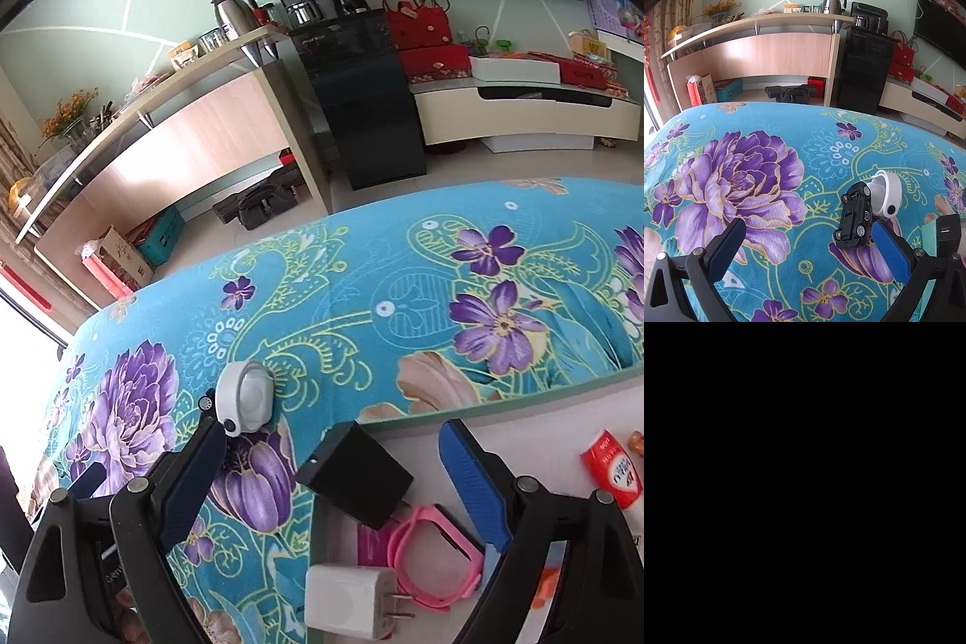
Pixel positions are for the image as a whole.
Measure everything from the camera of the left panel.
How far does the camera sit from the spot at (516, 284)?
0.205 metres
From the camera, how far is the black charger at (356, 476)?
0.136 metres
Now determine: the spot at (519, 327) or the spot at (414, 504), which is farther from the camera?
the spot at (519, 327)
